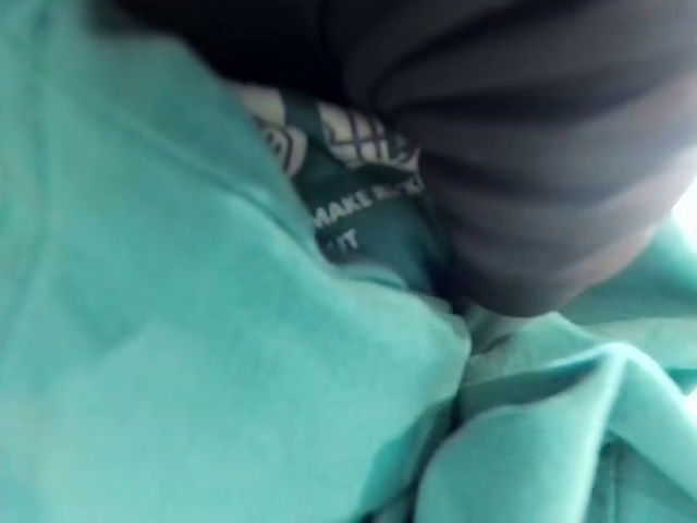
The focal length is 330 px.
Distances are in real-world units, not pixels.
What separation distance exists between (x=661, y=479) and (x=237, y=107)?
0.115 m

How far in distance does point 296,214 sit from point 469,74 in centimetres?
3.7

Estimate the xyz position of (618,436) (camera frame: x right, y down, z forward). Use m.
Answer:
(0.055, 0.035, 0.070)

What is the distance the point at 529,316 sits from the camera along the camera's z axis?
8.3 cm

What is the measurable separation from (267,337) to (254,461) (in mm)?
20

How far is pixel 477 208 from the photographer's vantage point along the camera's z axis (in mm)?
60

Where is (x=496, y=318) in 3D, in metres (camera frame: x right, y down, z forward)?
(0.035, 0.012, 0.085)

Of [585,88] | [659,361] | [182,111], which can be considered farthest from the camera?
[659,361]

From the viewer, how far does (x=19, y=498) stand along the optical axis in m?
0.045

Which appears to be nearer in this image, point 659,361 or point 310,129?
point 310,129

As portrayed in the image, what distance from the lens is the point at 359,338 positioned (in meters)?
0.062

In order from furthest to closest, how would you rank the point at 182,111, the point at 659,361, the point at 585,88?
the point at 659,361, the point at 182,111, the point at 585,88

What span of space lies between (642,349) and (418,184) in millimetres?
95

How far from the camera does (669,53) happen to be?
0.036 metres

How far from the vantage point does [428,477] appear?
6.3cm

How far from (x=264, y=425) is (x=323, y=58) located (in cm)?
7.1

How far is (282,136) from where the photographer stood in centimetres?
7.5

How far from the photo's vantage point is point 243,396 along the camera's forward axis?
55mm

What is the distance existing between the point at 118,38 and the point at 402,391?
83mm

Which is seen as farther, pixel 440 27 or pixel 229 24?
pixel 229 24

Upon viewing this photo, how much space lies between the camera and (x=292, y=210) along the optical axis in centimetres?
6.3

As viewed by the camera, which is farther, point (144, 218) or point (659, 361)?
point (659, 361)

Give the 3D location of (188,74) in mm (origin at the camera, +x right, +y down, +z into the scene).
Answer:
(-32, -37, 63)
